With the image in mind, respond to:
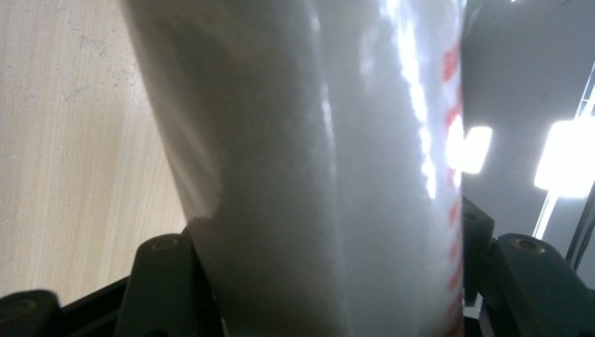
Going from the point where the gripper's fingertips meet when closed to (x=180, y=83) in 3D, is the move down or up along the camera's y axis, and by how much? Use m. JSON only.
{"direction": "up", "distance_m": 0.020}

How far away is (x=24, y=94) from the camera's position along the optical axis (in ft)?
0.47

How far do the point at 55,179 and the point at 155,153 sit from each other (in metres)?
0.09

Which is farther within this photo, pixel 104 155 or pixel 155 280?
pixel 104 155

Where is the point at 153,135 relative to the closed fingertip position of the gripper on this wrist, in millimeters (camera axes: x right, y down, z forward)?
(-128, -34, 141)

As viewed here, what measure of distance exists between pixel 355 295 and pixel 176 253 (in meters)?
0.04

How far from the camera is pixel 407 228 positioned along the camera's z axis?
57 mm

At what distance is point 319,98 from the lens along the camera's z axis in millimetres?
46

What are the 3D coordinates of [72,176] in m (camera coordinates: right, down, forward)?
(-0.134, 0.005, 0.181)

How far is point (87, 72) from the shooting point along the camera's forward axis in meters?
0.17

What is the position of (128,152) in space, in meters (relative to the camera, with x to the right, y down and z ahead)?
(-0.126, -0.012, 0.227)

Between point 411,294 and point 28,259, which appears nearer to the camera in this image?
point 411,294

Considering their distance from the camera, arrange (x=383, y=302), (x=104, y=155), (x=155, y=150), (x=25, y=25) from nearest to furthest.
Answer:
(x=383, y=302) → (x=25, y=25) → (x=104, y=155) → (x=155, y=150)

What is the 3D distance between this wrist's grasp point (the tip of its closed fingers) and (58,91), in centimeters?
15.1

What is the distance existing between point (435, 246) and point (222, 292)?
0.150 feet

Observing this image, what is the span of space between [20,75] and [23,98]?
0.01m

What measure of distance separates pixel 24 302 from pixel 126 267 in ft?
0.74

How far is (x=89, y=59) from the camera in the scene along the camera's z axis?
6.84 inches

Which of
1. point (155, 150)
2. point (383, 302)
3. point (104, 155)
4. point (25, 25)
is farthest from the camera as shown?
point (155, 150)

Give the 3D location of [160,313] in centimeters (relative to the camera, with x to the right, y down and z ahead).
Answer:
(-2.4, 2.6, 5.4)

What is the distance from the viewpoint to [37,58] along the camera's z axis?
14.5 cm

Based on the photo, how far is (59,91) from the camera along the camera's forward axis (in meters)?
0.16

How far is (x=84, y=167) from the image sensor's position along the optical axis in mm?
189

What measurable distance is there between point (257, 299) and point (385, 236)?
1.12 inches

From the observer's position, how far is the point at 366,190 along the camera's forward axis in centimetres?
5.3

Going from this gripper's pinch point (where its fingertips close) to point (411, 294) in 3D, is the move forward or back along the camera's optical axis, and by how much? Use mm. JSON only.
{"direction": "back", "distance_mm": 51}

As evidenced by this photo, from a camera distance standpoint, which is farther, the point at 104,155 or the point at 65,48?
the point at 104,155
